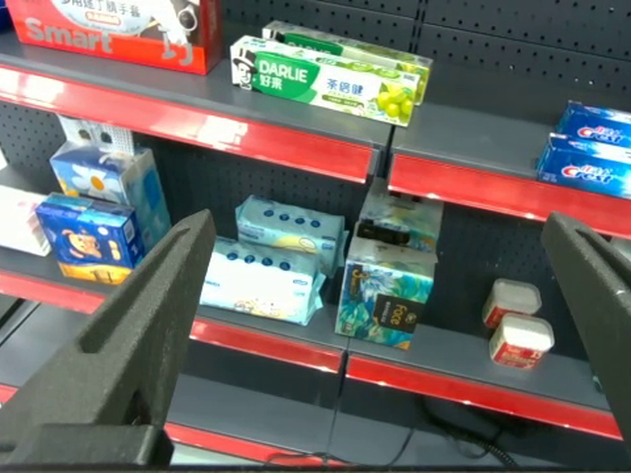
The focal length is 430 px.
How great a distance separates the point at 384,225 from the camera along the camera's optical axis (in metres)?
0.69

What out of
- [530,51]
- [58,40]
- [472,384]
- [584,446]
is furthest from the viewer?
[584,446]

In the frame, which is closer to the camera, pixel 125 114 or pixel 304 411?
pixel 125 114

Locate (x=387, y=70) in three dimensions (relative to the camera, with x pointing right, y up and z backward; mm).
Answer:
(83, 190, -489)

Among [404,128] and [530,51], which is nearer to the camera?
[404,128]

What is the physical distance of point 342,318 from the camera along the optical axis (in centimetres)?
72.0

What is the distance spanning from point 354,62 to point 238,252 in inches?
15.15

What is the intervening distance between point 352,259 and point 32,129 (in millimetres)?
690

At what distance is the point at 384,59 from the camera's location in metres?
0.53

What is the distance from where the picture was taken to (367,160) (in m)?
0.47

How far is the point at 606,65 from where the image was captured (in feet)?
1.97

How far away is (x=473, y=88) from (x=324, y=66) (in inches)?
9.77

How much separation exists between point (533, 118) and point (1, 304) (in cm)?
148.6

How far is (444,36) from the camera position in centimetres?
63.4

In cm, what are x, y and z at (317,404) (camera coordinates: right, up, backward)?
(0.8, -41.0, -104.4)

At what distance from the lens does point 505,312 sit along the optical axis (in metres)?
0.75

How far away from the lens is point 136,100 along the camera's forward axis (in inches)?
19.47

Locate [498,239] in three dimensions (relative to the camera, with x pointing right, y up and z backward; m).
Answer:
(0.347, -0.007, -0.783)

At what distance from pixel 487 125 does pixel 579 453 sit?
890mm

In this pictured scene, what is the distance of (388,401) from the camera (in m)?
1.02

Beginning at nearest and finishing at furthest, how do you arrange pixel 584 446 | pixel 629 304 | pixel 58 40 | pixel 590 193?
pixel 629 304
pixel 590 193
pixel 58 40
pixel 584 446

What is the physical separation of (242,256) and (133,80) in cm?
32.8

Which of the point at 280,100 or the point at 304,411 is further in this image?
the point at 304,411
